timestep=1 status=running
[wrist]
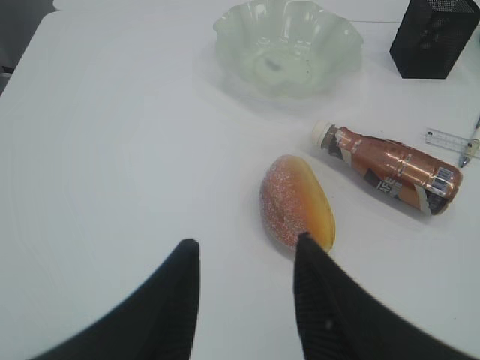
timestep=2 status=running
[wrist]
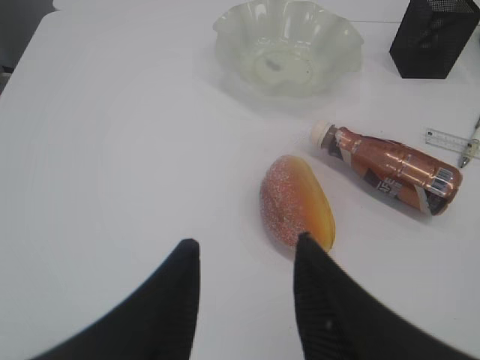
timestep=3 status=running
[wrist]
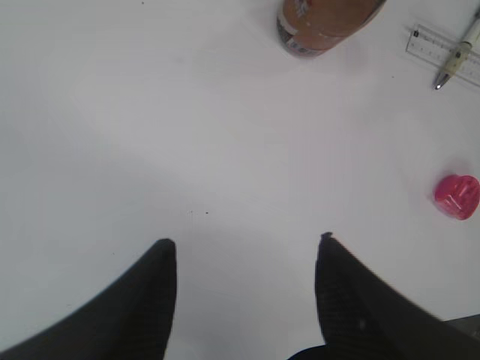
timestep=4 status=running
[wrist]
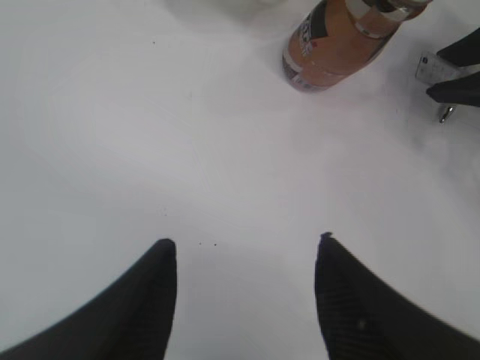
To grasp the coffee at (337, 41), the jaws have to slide right.
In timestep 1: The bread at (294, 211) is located 23.0 cm from the end effector's fingertips.
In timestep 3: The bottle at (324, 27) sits 20.3 cm from the gripper's fingertips.
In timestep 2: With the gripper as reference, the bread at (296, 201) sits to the right.
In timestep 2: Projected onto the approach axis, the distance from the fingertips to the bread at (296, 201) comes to 21.3 cm.
